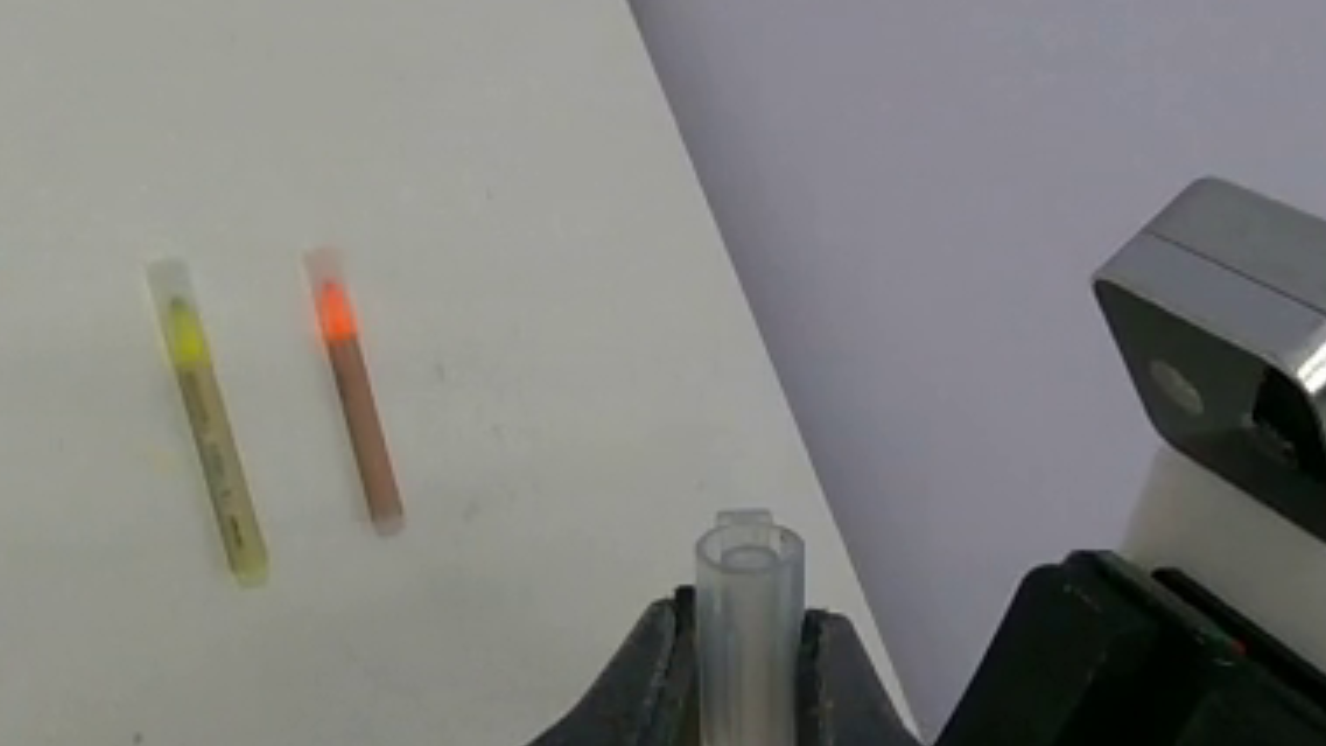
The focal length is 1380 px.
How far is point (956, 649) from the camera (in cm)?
85.0
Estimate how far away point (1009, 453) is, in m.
0.825
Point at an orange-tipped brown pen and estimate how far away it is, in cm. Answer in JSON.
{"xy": [323, 271], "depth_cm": 55.4}
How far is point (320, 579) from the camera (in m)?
0.496
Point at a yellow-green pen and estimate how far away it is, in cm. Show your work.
Position in the image: (169, 274)
Endpoints: (163, 260), (254, 584)
Apparent span = √((254 - 163)² + (584 - 260)²) = 337 px
Actual span ≈ 12.4 cm
Distance from the camera = focal length × actual span / apparent span = 1380 × 12.4 / 337 = 50.8 cm
